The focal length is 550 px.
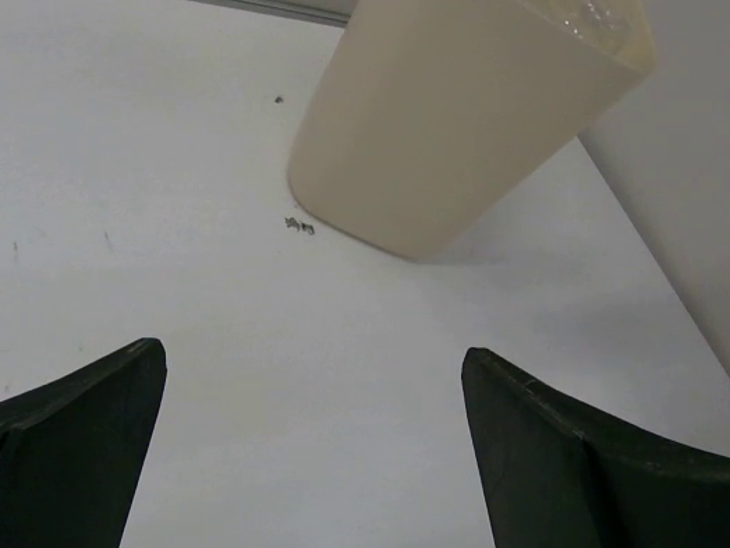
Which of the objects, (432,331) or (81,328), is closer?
(81,328)

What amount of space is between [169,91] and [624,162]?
678mm

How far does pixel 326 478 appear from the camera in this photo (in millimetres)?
399

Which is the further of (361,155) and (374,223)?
(374,223)

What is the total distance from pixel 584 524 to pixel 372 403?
0.381 metres

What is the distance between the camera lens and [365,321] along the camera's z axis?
1.620 feet

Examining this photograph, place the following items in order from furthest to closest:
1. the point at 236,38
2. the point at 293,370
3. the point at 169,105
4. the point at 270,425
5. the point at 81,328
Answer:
the point at 236,38 → the point at 169,105 → the point at 293,370 → the point at 270,425 → the point at 81,328

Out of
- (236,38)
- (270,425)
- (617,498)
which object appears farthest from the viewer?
(236,38)

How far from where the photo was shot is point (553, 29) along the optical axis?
345 mm

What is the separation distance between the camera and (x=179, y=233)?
44.7cm

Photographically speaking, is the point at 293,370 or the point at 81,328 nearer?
the point at 81,328

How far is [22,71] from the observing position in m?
0.456

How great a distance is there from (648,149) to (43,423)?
0.907 meters

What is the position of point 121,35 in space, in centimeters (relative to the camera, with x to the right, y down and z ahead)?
(-24.1, -23.6, 53.5)

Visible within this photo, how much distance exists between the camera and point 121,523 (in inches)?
4.65

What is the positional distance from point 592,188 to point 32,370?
0.755 meters

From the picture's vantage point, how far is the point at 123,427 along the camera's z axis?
0.390ft

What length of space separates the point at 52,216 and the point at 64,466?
36.7 cm

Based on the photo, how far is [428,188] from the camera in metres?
0.472

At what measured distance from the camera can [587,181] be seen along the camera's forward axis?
0.825m

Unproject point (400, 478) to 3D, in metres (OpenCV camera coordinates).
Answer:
(0.028, 0.162, 0.429)

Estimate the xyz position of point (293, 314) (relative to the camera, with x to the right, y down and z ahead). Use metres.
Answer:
(-0.061, 0.034, 0.460)

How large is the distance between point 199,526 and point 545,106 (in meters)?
0.365
